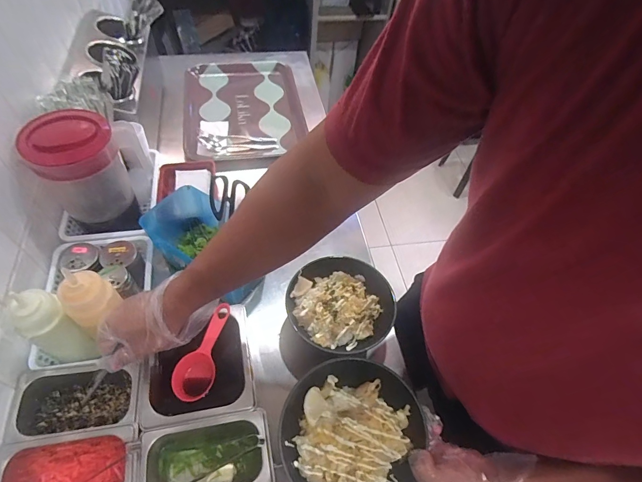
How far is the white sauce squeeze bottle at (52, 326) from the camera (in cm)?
51.7
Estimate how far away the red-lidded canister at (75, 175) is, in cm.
62.6
